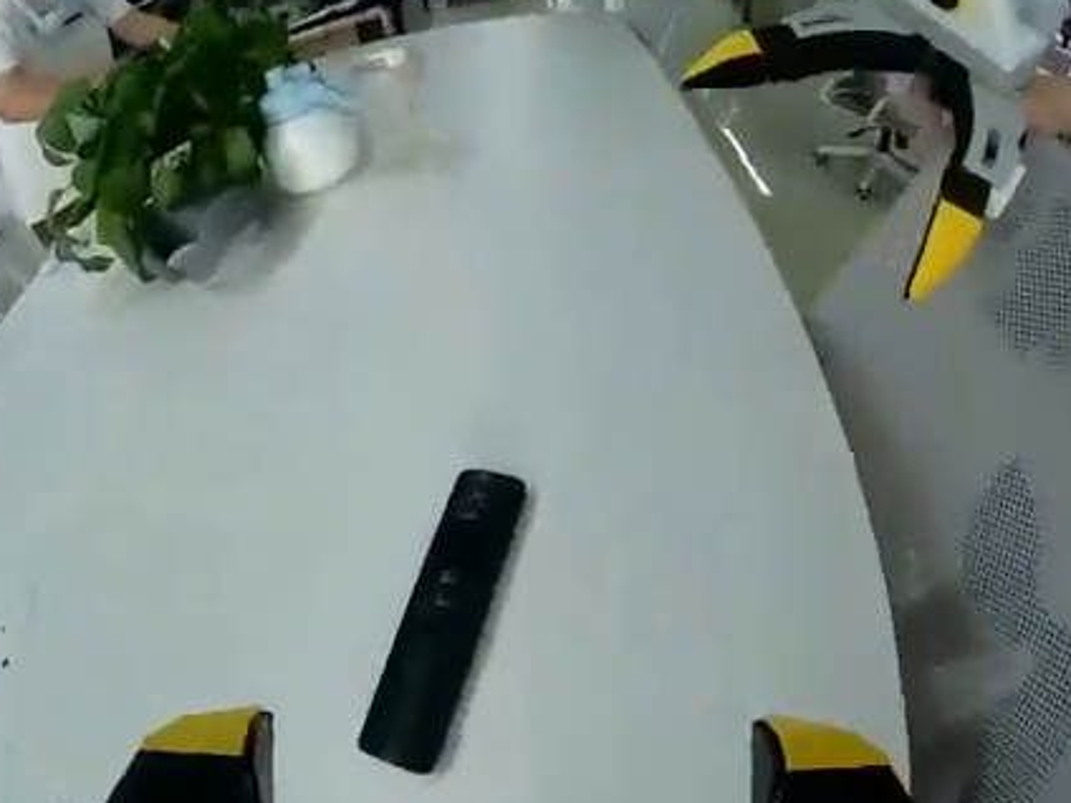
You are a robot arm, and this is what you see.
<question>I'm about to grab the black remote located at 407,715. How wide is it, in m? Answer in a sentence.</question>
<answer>The width across the black remote located at 407,715 works out to 0.036 meters.</answer>
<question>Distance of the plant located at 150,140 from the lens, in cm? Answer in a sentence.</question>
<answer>The distance between the lens and the plant located at 150,140 is 36.3 centimeters.</answer>
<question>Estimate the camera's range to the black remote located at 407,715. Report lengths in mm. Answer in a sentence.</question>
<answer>The black remote located at 407,715 appears at a camera distance of 210 millimeters.</answer>
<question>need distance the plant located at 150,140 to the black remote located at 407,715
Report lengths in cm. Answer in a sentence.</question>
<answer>The Euclidean distance from the plant located at 150,140 to the black remote located at 407,715 measures 55.0 centimeters.</answer>
